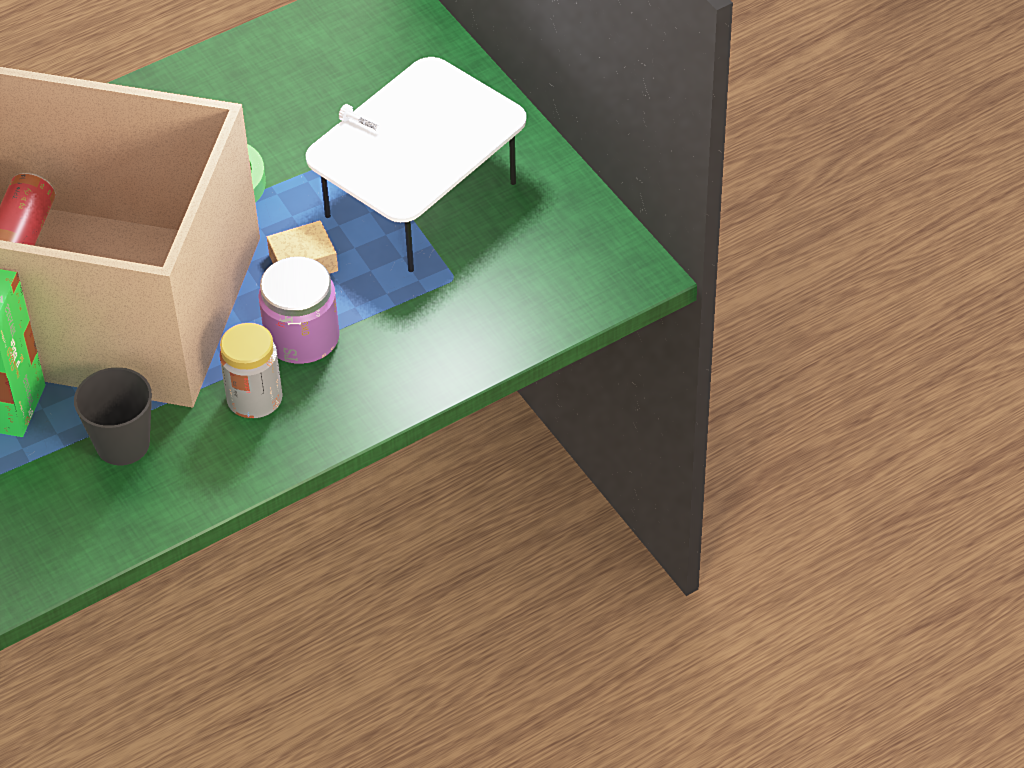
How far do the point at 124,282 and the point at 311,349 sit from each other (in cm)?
25.4

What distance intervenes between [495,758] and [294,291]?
75.9cm

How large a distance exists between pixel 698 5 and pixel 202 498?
749mm

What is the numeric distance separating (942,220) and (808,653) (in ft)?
2.63

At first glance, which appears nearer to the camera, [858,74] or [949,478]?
[949,478]

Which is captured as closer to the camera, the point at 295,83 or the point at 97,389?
the point at 97,389

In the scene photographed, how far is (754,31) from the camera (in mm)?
4230

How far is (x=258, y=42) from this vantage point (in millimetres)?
3348

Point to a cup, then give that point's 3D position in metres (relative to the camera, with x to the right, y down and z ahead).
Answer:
(116, 413), at (-0.435, 0.032, 2.951)

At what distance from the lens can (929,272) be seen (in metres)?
3.90

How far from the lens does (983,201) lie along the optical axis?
3.99 meters

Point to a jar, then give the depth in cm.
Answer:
[299, 309], 294.3 cm

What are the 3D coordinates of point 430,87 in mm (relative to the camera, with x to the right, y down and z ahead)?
(-95, -347, 3138)

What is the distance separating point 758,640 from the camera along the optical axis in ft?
11.50

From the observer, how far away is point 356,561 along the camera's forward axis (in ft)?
11.80

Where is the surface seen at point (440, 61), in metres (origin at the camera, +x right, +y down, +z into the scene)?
(-0.084, -0.381, 3.165)

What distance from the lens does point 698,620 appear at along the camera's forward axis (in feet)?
11.57

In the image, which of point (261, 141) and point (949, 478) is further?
point (949, 478)

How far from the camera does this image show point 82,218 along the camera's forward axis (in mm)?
3160
